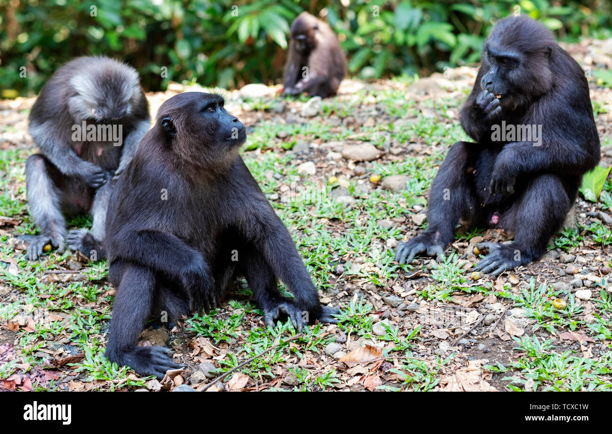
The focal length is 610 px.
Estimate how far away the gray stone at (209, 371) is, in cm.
418.8
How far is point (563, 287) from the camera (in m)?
4.79
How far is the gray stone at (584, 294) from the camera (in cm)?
466.8
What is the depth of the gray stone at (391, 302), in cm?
483.2
